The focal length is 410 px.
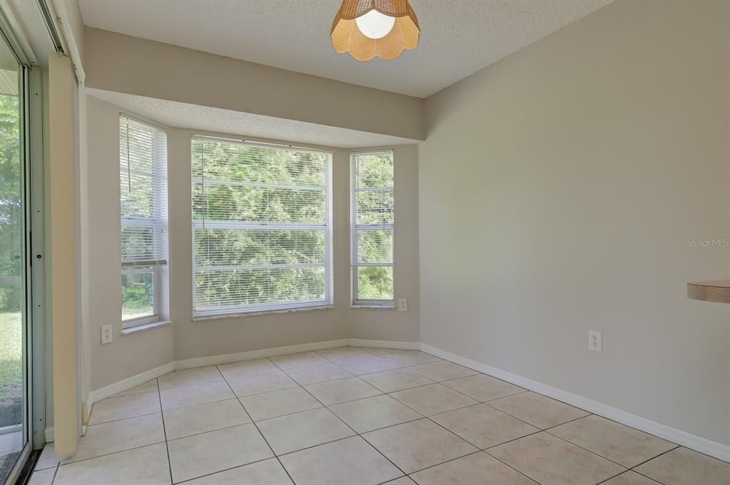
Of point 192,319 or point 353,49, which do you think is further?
point 192,319

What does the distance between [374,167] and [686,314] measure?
9.61 feet

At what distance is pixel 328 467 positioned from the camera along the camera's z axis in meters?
1.98

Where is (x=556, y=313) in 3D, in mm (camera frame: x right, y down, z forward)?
(1305, 483, 2820)

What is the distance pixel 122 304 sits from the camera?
10.3 ft

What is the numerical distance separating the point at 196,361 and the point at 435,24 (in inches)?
129

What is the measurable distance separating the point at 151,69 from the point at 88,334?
1.85m

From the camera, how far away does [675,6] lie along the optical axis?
7.13 feet

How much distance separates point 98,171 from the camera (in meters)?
2.88

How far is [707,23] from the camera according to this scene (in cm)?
205

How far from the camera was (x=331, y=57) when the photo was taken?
3188mm

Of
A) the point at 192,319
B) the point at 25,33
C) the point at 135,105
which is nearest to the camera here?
the point at 25,33

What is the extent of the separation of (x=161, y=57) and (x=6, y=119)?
1375 mm

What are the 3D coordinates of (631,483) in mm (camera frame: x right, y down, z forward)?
(1174, 1064, 1825)

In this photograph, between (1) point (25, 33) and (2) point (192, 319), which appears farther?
(2) point (192, 319)

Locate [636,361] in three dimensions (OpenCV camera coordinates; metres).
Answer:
(1.55, 0.68, 2.37)

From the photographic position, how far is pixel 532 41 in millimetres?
2926

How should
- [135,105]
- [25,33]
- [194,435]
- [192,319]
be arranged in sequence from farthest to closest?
[192,319]
[135,105]
[194,435]
[25,33]

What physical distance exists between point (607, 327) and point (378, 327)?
2252 mm

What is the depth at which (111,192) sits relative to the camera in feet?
9.75

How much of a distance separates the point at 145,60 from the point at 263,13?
963 mm

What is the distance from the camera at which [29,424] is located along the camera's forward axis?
6.97 ft

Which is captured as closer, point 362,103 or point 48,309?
point 48,309
